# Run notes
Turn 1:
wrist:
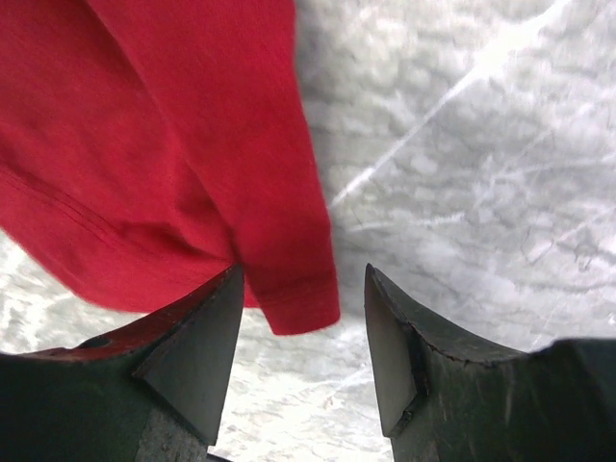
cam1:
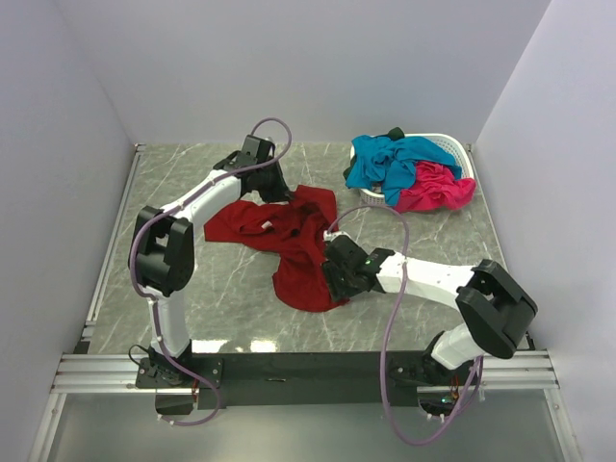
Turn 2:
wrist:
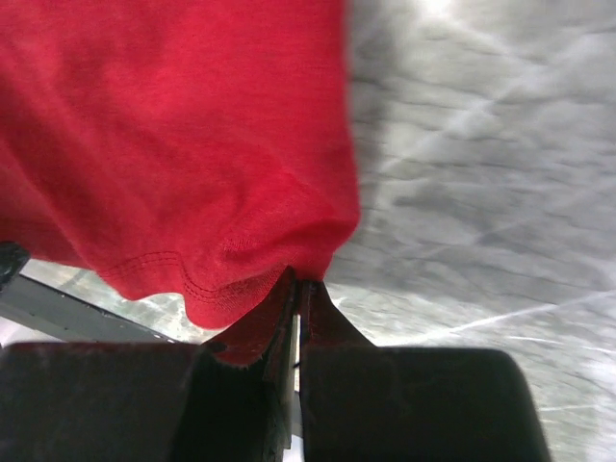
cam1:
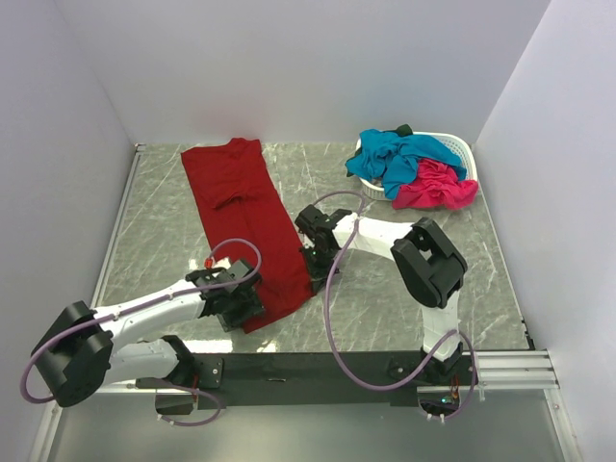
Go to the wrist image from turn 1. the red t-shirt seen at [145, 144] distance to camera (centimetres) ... 14.2
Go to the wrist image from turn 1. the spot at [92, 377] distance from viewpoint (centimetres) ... 5.1
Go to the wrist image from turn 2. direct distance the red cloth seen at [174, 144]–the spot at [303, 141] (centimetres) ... 4.4
